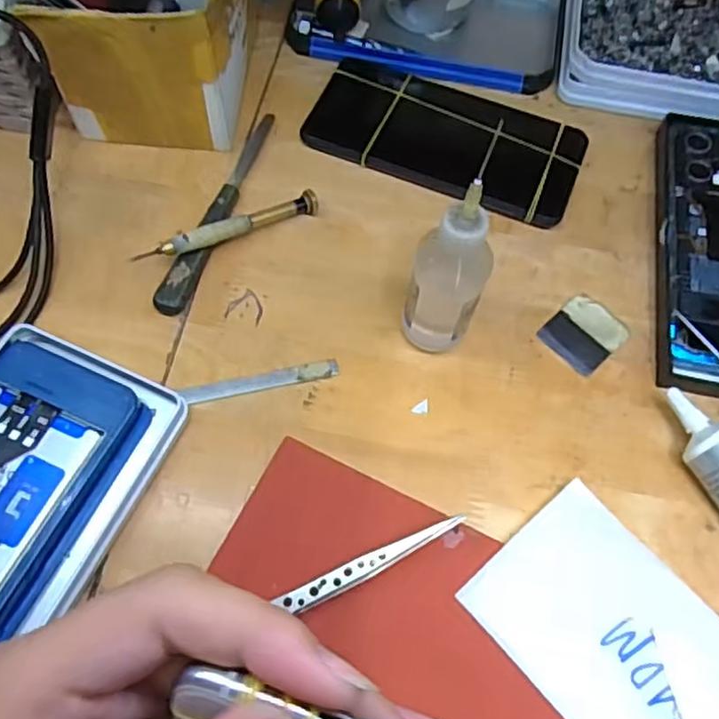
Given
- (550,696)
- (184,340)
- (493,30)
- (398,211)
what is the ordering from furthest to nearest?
(493,30) > (398,211) > (184,340) > (550,696)

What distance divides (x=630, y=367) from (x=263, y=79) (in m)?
0.282

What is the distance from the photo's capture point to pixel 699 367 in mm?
344

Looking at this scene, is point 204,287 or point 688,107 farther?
point 688,107

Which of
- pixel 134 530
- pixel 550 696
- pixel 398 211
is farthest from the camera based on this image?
pixel 398 211

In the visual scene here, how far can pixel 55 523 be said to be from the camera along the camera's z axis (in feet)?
0.950

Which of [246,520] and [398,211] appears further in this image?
[398,211]

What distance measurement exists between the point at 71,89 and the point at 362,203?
16.7 cm

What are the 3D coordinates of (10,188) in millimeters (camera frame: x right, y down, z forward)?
(-202, -99, 383)

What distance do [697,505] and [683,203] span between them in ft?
0.567

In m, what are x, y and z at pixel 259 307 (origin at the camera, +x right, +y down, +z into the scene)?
(-0.054, -0.027, 0.355)

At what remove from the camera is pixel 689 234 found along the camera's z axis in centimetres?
37.6

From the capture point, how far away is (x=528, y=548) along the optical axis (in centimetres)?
29.4

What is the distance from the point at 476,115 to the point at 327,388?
7.80 inches

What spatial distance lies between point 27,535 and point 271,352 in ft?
0.461

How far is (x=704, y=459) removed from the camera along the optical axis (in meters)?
0.311

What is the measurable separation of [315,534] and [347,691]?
0.163 meters

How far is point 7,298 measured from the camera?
0.347 m

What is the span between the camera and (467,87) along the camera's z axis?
1.383ft

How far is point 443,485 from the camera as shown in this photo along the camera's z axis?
0.317 m

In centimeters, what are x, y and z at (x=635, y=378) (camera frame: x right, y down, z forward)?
(14.4, 1.0, 35.0)

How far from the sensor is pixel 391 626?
0.282 m

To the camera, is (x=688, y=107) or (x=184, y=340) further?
(x=688, y=107)
